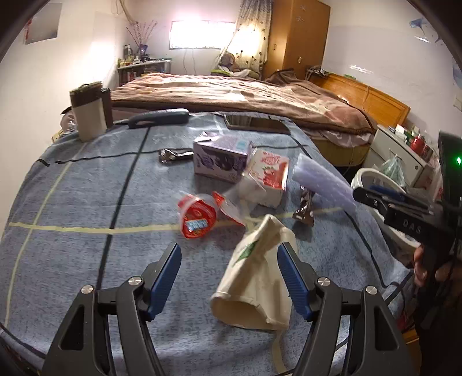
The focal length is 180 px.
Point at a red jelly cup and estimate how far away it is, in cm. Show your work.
Location: (196, 213)
Endpoints: (197, 195), (201, 237)
Apparent span = √((201 − 197)² + (237 − 195)²) = 42 px
True span ≈ 4.1 cm
Depth = focal length × true span / apparent span = 180 × 4.1 / 42 = 17.6 cm
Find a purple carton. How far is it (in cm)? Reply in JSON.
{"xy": [219, 156], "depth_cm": 21.1}
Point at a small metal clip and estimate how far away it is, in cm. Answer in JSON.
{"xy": [173, 155], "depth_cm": 25.2}
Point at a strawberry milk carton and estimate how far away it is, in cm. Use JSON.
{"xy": [268, 177], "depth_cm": 20.4}
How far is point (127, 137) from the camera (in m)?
0.303
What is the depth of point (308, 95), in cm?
129.7
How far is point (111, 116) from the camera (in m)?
0.291
